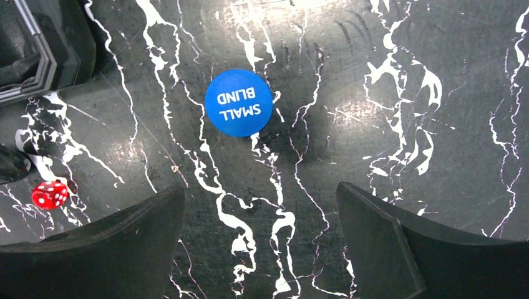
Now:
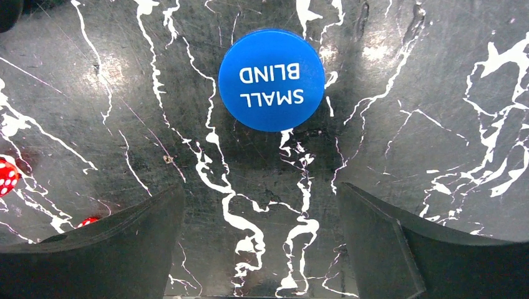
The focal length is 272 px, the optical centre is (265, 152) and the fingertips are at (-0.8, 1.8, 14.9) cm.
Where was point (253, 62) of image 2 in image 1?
[225, 90]
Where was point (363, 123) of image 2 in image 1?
[305, 124]
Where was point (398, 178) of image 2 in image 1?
[344, 166]
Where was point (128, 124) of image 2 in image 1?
[147, 143]
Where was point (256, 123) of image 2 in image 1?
[232, 131]
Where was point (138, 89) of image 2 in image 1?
[155, 117]
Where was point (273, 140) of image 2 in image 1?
[247, 144]
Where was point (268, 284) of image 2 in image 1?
[264, 288]
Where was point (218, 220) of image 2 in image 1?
[215, 220]
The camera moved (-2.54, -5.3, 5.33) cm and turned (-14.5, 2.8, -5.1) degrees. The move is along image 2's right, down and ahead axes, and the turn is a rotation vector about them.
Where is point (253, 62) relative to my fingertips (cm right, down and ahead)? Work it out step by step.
In image 1: (225, 90)
Lens distortion: small
With the camera's turn undone = (225, 90) rotated by (14.5, -2.8, 5.1) degrees = (216, 6)
Shift in y = 6 - 62 = -56 px
Pixels from centre = 6 - 152 = -146 px
Depth = (focal length × move down - pixels from centre × move ahead) / shift = (272 × (-5.3) - (-146) × 5.33) / (-56) = (-1441.6 - (-778.18)) / (-56) = -663.42 / (-56) = 11.8 cm
Right of the camera = (x - centre x) × depth / focal length = (253 - 265) × 11.8 / 272 = -0.5 cm
Down from the camera = (y - centre y) × depth / focal length = (62 - 152) × 11.8 / 272 = -3.9 cm
Offset = (right, down, depth) - fingertips = (-0.5, -3.9, 11.8) - (-0.8, 1.8, 14.9) = (0.3, -5.7, -3.1) cm
Between the fingers? no
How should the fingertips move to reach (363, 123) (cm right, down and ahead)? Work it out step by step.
In image 1: (305, 124)
Lens distortion: small
With the camera's turn undone = (305, 124) rotated by (14.5, -2.8, 5.1) degrees = (299, 55)
Shift in y = 55 - 123 = -68 px
Pixels from centre = 55 - 152 = -97 px
Depth = (focal length × move down - pixels from centre × move ahead) / shift = (272 × (-5.3) - (-97) × 5.33) / (-68) = (-1441.6 - (-517.01)) / (-68) = -924.59 / (-68) = 13.6 cm
Right of the camera = (x - centre x) × depth / focal length = (363 - 265) × 13.6 / 272 = 4.9 cm
Down from the camera = (y - centre y) × depth / focal length = (123 - 152) × 13.6 / 272 = -1.4 cm
Offset = (right, down, depth) - fingertips = (4.9, -1.4, 13.6) - (-0.8, 1.8, 14.9) = (5.7, -3.2, -1.3) cm
Between the fingers? no
